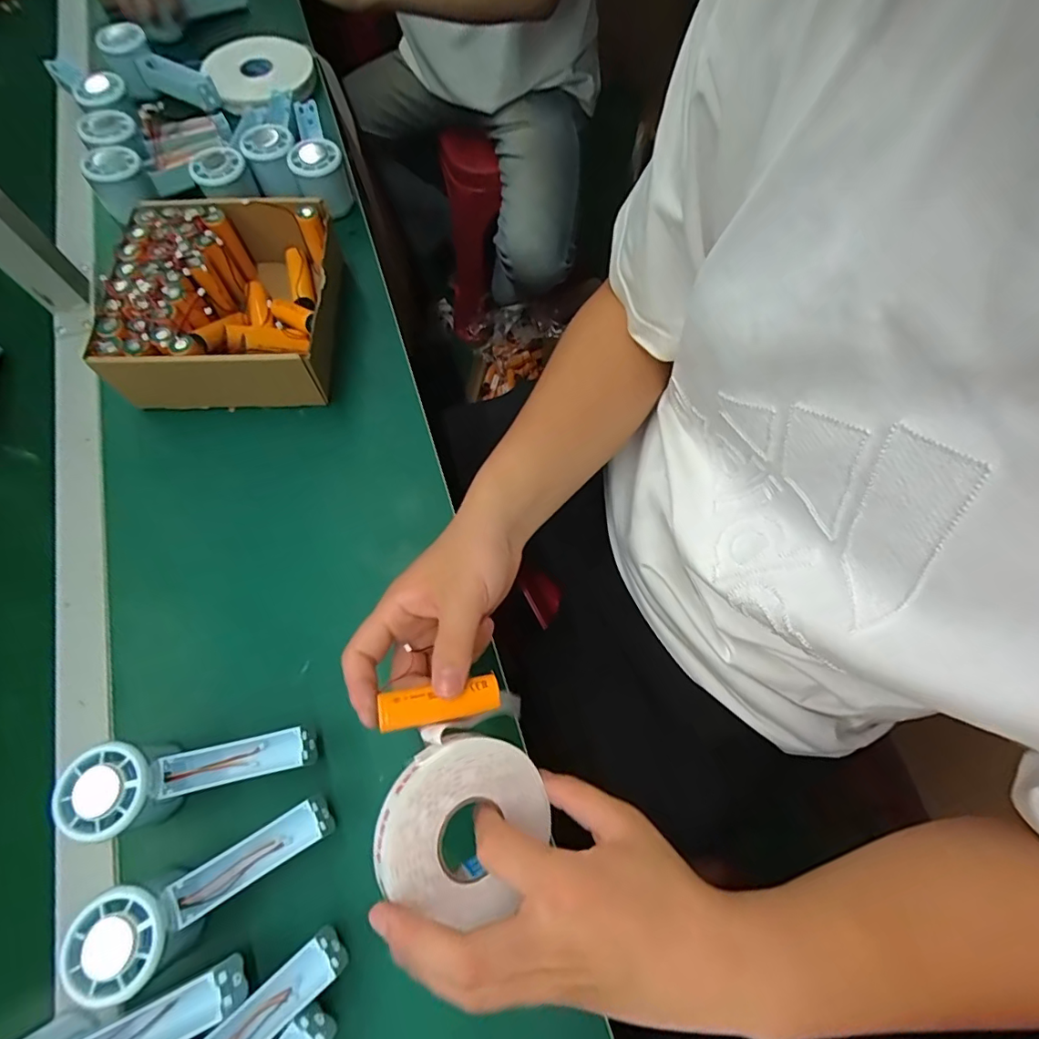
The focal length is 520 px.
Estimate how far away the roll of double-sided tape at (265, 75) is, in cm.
69.0
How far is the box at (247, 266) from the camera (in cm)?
51.0
